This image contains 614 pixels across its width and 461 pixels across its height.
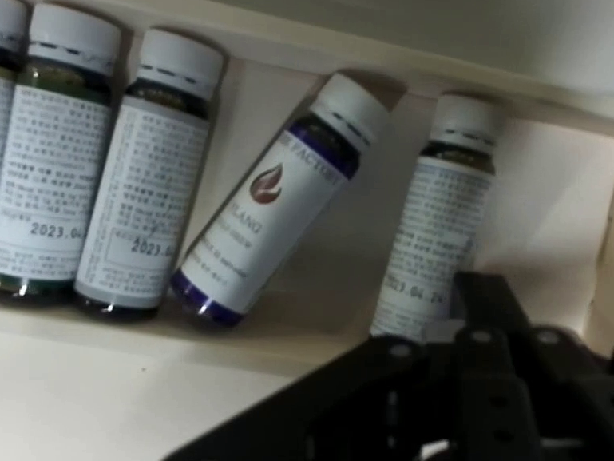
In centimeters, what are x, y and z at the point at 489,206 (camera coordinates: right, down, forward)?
(5.5, -0.7, 17.4)

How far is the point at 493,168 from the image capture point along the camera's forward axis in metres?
0.161

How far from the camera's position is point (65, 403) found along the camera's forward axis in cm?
18.9

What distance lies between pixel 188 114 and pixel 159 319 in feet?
0.189

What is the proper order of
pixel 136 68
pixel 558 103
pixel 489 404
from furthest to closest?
pixel 136 68 → pixel 558 103 → pixel 489 404

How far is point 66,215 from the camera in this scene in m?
0.168

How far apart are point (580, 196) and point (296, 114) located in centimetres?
9.1

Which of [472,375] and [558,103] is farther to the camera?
[558,103]

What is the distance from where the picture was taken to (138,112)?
159 mm

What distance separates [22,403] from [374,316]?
0.110m

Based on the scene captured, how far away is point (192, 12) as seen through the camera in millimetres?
158

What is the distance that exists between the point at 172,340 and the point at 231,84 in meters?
0.076

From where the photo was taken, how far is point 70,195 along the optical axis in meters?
0.167

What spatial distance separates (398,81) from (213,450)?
4.40 inches

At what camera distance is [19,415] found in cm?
18.9

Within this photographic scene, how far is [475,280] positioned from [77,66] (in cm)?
12.0

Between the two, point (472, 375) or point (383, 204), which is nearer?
point (472, 375)

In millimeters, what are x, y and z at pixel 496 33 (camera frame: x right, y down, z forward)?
(59, -62, 180)

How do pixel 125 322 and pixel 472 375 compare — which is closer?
pixel 472 375

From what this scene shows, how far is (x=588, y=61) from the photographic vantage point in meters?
0.180

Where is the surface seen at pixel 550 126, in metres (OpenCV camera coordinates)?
(0.073, -0.031, 0.170)

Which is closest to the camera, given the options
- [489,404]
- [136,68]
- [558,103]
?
[489,404]

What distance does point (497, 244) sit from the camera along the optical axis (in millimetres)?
176
